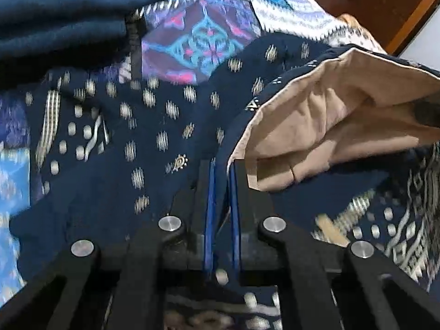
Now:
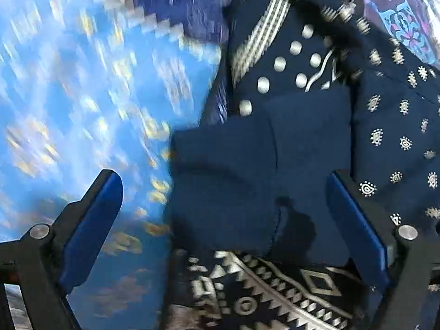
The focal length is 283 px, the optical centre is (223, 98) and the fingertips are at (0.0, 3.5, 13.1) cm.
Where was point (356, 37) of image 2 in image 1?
[104, 103]
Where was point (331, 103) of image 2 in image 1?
[91, 166]
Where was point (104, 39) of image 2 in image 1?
out of view
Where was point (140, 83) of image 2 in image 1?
out of view
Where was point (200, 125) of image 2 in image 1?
[28, 208]
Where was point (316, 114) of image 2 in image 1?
[80, 181]
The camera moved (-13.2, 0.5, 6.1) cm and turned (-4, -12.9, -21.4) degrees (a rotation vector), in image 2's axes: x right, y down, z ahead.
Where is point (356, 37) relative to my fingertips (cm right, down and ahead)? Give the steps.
Match in image 1: (104, 103)
Lens distortion: too large to triangulate
Depth ≈ 18.6 cm
Right of the camera ≈ 9.7 cm
Down from the camera ≈ -4.4 cm
Offset = (right, down, depth) − fingertips = (9.7, -4.4, 18.6) − (0.0, 3.5, 13.1) = (9.7, -7.9, 5.5) cm
Is that point where the fingertips would close? no
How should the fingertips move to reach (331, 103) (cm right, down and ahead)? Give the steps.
Match in image 1: (91, 166)
Lens distortion: too large to triangulate
Depth ≈ 17.5 cm
Right of the camera ≈ 7.0 cm
Down from the camera ≈ 0.3 cm
Offset = (right, down, depth) − fingertips = (7.0, 0.3, 17.5) − (0.0, 3.5, 13.1) = (7.0, -3.2, 4.4) cm
Is that point where the fingertips would close? no
